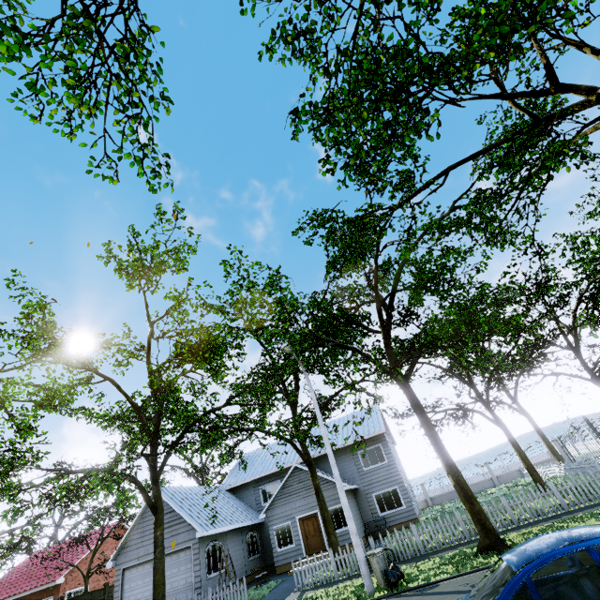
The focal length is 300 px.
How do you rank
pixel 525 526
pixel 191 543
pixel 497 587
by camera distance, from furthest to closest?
pixel 191 543
pixel 525 526
pixel 497 587

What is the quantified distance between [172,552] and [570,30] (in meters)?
25.9

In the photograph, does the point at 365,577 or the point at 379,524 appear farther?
the point at 379,524

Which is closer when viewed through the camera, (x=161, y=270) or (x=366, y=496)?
(x=161, y=270)

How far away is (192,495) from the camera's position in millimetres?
21688

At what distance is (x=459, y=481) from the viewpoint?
11.2 meters

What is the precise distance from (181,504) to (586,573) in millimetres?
21757

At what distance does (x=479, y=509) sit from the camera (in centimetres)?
1065

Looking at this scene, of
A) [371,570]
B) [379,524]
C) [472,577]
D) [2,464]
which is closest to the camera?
[472,577]

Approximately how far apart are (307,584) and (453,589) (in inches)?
325

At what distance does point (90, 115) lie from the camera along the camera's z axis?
178 inches

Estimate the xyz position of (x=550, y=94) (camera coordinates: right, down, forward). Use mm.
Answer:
(3625, -2974, 4336)

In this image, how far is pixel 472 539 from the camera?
493 inches

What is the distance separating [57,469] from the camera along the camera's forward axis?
49.5ft

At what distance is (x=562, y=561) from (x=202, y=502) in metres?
21.0

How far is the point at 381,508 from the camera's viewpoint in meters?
22.1

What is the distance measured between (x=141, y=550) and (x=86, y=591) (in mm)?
4441

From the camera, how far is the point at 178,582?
17172 millimetres

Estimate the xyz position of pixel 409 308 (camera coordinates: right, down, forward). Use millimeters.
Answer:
(5910, 482, 16234)

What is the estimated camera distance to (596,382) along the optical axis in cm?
1593

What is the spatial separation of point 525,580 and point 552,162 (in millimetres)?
5923

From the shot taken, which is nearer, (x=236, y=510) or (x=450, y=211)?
(x=450, y=211)

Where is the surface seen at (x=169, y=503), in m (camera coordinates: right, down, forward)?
(-8.35, 13.02, 19.16)
